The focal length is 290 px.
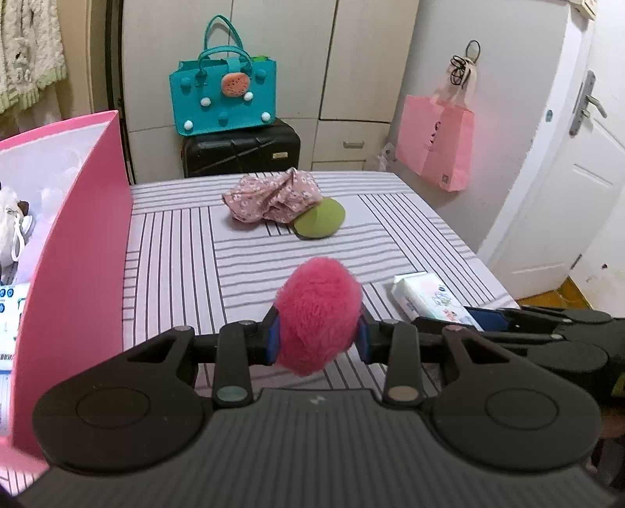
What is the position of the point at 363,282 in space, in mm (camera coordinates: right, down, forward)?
(42, 36, 254)

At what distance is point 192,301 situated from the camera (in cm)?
21.0

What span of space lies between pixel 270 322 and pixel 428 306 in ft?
0.44

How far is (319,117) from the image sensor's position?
1.05 meters

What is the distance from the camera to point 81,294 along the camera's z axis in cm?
11.4

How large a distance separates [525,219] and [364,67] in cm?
79.3

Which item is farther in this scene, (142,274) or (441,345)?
(142,274)

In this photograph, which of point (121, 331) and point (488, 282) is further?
point (488, 282)

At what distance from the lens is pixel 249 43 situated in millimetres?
771

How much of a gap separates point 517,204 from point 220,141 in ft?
2.91

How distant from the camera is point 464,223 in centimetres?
87.0

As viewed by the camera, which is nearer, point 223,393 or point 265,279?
point 223,393

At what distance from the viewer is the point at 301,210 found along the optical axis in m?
0.27

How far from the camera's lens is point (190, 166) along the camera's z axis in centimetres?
76.0

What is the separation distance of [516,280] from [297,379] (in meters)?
1.20

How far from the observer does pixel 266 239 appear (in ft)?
0.91

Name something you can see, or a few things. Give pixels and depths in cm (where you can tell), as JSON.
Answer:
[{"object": "pink paper bag", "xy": [436, 144], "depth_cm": 85.8}, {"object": "striped table", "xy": [175, 250], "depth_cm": 24.7}, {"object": "white plush toy", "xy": [9, 231]}, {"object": "open pink box", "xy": [74, 250], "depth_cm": 11.3}, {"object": "floral pink cloth", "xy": [273, 195], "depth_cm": 25.0}, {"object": "black suitcase", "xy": [242, 150], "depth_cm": 79.0}]

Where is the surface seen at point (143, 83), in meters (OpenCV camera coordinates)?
(-0.547, -0.502, 0.715)
